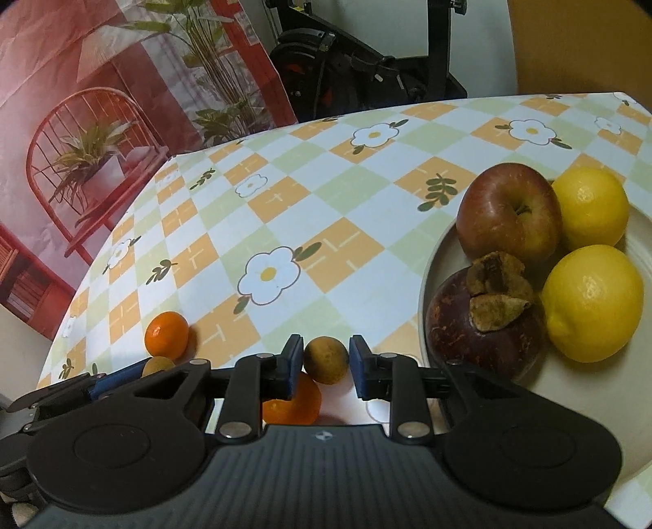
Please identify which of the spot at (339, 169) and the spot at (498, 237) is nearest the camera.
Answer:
spot at (498, 237)
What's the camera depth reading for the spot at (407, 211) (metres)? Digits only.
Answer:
0.235
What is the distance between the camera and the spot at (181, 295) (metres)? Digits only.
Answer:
0.272
